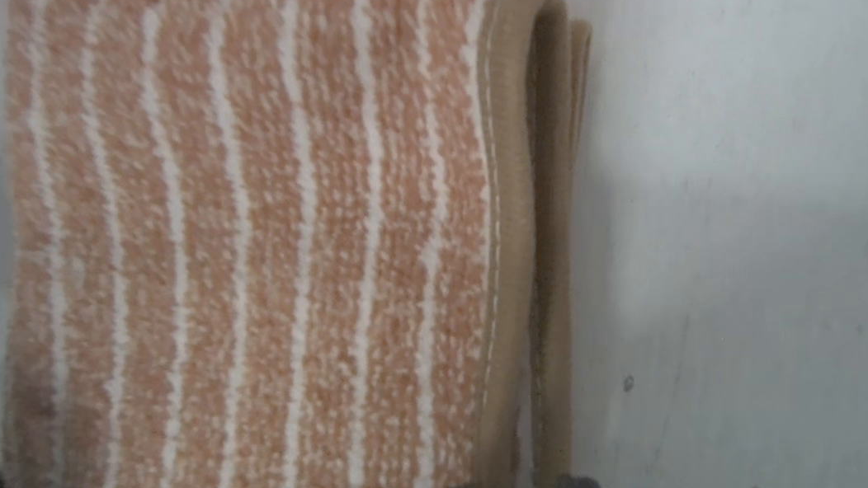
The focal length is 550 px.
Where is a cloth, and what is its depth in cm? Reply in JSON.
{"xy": [290, 161], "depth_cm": 10.7}
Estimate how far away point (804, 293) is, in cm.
10.5
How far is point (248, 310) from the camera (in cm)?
11.5
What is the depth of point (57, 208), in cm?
12.0
